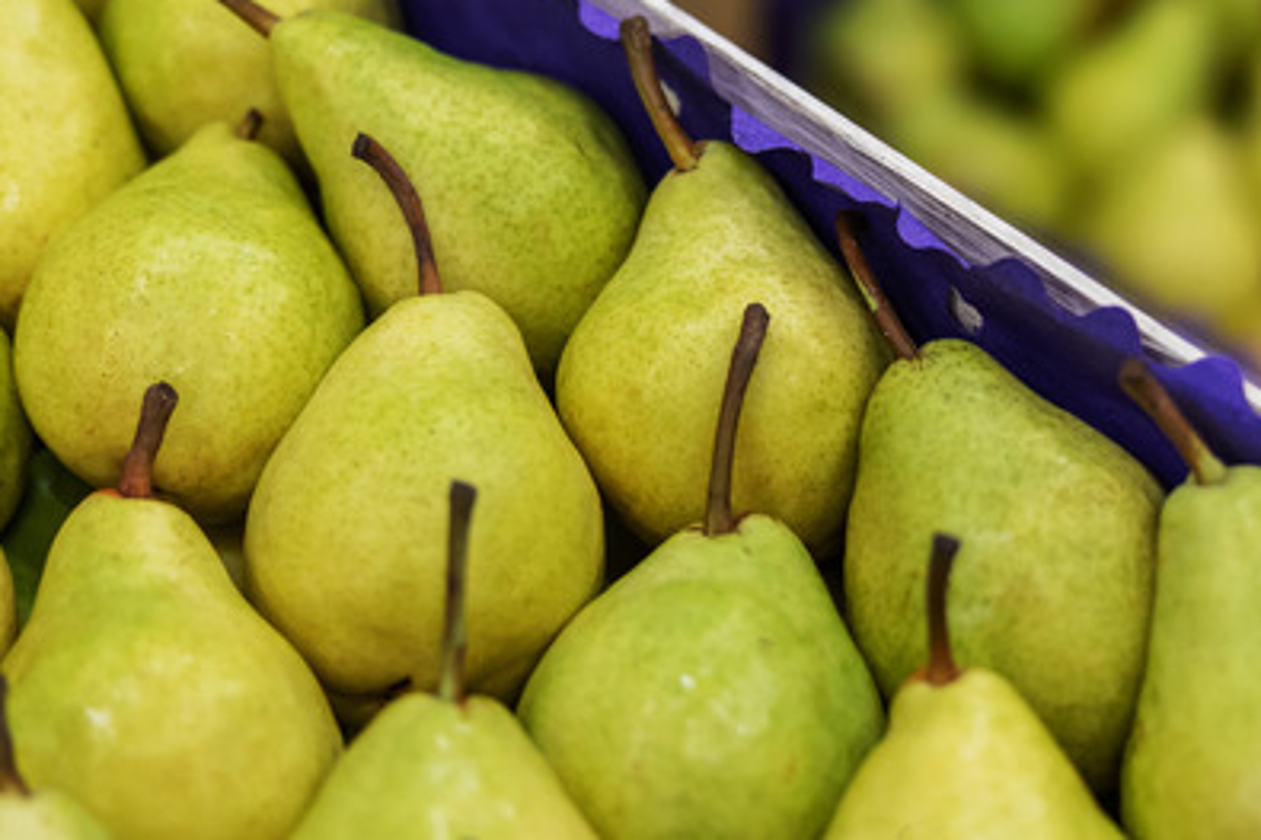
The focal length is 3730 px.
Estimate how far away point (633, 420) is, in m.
0.733
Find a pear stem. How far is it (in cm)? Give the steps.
Location: (732, 420)
Edge pixels: (710, 538), (755, 301)
Apparent size = sqrt((755 - 710)**2 + (538 - 301)**2) = 241 px
True size ~ 4.6 cm
Distance = focal length * true size / apparent size = 3730 * 4.6 / 241 = 71.2 cm
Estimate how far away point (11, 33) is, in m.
0.800
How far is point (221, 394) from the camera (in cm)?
74.1
